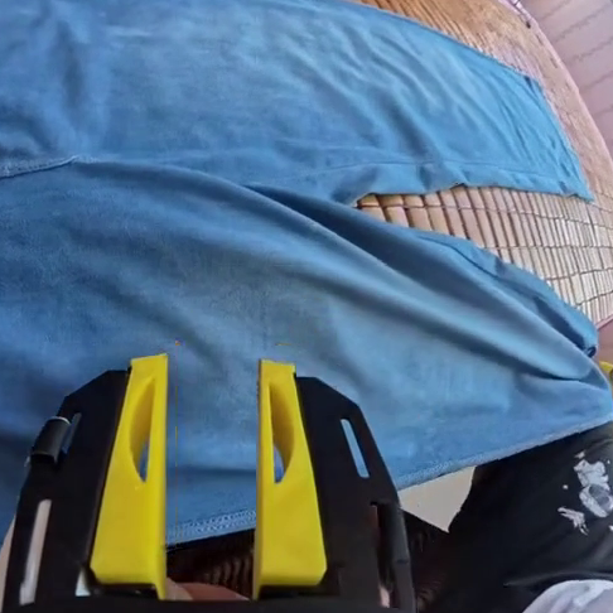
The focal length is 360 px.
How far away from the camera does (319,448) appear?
85 mm

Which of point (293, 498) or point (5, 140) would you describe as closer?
point (293, 498)

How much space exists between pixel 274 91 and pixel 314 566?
0.263 m

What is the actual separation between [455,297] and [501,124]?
11.10 inches

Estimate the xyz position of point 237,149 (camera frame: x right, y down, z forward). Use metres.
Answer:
(-0.037, -0.095, 0.200)

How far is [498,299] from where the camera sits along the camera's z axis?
0.274m

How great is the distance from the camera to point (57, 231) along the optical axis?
0.456ft

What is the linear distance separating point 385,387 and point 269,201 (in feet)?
0.423

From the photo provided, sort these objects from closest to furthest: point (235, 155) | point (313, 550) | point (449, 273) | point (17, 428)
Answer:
point (313, 550)
point (17, 428)
point (235, 155)
point (449, 273)

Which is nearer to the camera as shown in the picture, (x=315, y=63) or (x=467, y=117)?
(x=315, y=63)

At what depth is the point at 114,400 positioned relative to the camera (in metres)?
0.084

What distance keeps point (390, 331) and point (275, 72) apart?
0.198 meters

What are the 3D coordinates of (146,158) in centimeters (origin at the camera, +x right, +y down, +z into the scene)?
(-8.2, -8.4, 17.3)

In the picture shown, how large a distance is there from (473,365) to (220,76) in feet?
0.894

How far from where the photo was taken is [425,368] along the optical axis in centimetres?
23.5

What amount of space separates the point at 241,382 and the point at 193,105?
6.62 inches

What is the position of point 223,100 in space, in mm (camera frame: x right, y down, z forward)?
(-46, -134, 205)

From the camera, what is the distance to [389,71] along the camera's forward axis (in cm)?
29.8

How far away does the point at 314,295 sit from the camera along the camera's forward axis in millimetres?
197

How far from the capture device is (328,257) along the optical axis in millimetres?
202

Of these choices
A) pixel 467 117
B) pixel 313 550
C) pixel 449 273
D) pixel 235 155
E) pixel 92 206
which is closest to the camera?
pixel 313 550

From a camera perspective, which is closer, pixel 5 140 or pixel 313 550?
pixel 313 550

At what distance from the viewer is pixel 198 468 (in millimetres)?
156
